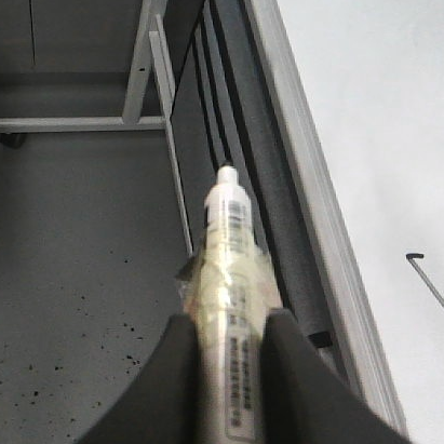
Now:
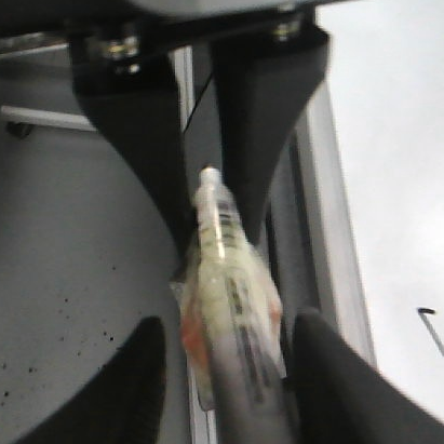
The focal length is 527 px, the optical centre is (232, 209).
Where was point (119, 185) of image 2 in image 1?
[120, 177]
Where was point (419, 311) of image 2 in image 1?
[408, 257]
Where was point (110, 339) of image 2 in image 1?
[131, 330]
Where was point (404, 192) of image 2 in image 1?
[381, 138]
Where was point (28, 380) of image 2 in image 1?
[56, 379]
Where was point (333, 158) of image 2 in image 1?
[307, 114]
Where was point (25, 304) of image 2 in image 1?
[43, 306]
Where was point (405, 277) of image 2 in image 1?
[391, 224]
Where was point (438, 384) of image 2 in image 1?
[434, 328]
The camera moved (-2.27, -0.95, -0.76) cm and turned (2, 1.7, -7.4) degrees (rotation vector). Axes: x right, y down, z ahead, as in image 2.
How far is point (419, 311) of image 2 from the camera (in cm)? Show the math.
Match in image 1: (408, 257)
Lens distortion: small
Without the rotation = (408, 257) rotated by (-2, -1.7, 7.4) degrees = (383, 296)
Parallax in x = 383 - 419 = -36 px
Pixels from centre = 383 - 232 = 151 px
Depth = (focal length * move right - pixels from centre * move ahead) / parallax = (527 * (-2.27) - 151 * (-0.76)) / (-36) = (-1196.29 - (-114.76)) / (-36) = -1081.53 / (-36) = 30.0 cm
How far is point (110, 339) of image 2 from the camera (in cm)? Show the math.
Match in image 1: (131, 330)
Lens distortion: small
Without the rotation = (131, 330) rotated by (-2, -1.7, 7.4) degrees = (98, 335)
Parallax in x = 98 - 110 = -12 px
Pixels from centre = 98 - 232 = -134 px
Depth = (focal length * move right - pixels from centre * move ahead) / parallax = (527 * (-2.27) - (-134) * (-0.76)) / (-12) = (-1196.29 - 101.84) / (-12) = -1298.13 / (-12) = 108.2 cm
